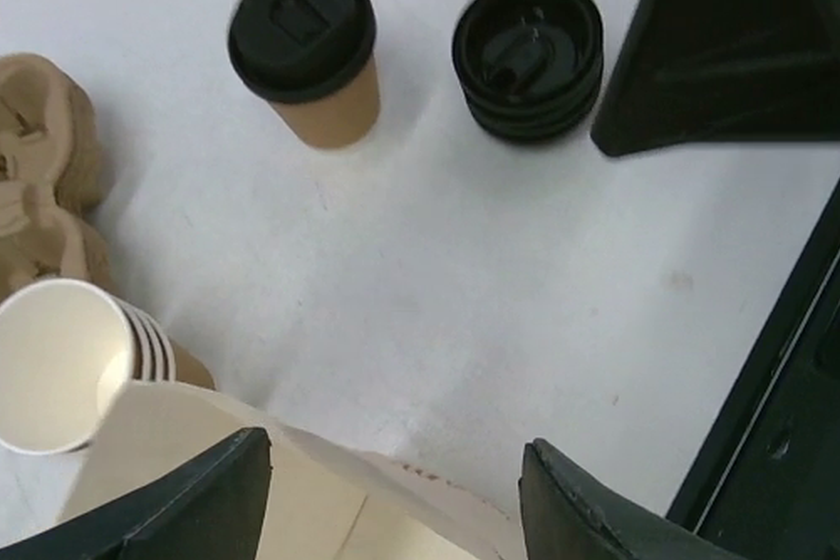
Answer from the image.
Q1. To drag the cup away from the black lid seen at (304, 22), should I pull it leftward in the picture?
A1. yes

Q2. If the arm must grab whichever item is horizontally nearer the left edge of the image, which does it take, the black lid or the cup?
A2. the cup

